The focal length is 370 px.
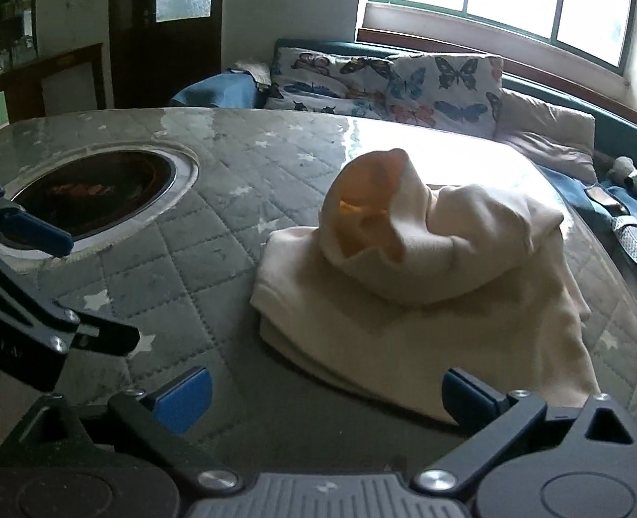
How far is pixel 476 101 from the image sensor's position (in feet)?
5.311

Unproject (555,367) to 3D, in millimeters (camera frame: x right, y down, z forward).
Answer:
(161, 72, 210)

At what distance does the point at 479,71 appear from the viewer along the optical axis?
5.137 ft

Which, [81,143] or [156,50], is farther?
[156,50]

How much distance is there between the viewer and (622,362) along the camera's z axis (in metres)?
0.210

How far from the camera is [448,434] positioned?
19.0 centimetres

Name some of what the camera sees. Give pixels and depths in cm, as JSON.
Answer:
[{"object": "garment", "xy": [422, 274], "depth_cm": 22.2}]

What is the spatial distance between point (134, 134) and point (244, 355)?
1.573 ft

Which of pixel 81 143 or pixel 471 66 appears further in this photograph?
pixel 471 66

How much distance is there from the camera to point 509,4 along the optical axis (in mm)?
1958

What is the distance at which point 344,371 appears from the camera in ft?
0.693

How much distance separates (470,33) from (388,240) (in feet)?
8.466

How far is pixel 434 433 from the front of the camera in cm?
19.0

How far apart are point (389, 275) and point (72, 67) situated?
2734 mm

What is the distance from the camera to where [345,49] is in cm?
175.8

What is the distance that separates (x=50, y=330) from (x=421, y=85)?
6.076ft

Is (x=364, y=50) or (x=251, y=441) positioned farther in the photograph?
(x=364, y=50)

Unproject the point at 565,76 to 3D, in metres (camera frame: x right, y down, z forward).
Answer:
(1.738, -1.336, 2.008)
